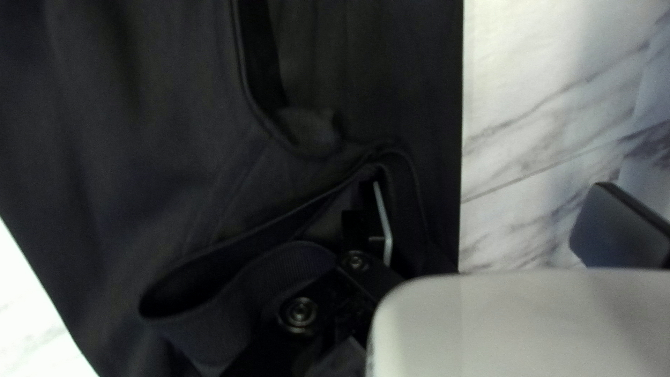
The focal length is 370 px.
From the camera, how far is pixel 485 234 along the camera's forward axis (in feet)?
0.849

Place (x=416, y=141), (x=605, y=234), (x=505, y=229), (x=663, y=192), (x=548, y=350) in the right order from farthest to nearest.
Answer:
(x=663, y=192)
(x=505, y=229)
(x=416, y=141)
(x=605, y=234)
(x=548, y=350)

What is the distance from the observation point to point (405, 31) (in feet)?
0.568

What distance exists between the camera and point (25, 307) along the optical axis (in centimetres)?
17.0

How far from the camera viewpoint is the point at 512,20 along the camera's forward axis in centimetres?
19.3

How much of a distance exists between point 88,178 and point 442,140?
0.171m

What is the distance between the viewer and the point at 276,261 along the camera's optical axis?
169 mm

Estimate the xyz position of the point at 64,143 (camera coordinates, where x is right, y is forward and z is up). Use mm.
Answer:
(-102, 143, 18)

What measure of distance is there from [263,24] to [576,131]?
21.7 cm

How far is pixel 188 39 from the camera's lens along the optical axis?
141 millimetres

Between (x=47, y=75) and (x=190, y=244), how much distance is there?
0.276 feet

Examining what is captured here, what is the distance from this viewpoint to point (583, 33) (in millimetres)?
212

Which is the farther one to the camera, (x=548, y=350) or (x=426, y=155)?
(x=426, y=155)

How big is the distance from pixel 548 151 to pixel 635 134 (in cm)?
8.2

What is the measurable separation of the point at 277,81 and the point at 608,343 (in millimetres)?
141

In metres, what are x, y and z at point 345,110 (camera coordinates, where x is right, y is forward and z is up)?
(0.009, 0.176, 0.038)

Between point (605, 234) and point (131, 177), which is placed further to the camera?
point (131, 177)

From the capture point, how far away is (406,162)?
193mm

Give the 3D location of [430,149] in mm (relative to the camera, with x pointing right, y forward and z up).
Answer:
(57, 202, 22)

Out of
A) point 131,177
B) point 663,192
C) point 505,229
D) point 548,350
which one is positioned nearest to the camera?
point 548,350

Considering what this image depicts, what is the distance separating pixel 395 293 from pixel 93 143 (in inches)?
5.18

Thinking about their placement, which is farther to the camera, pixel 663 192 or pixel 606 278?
pixel 663 192

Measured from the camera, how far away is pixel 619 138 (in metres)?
0.263
